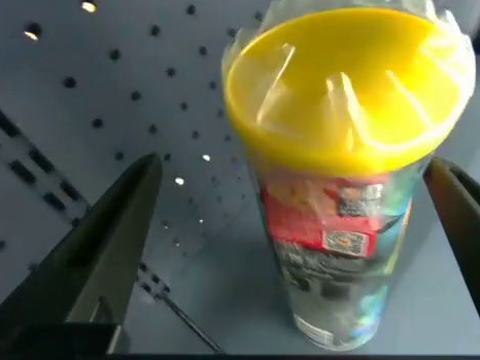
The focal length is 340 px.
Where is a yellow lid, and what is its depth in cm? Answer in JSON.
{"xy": [346, 96], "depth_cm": 8.9}
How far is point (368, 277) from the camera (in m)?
0.151
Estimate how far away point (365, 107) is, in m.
0.090
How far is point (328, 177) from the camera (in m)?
0.099
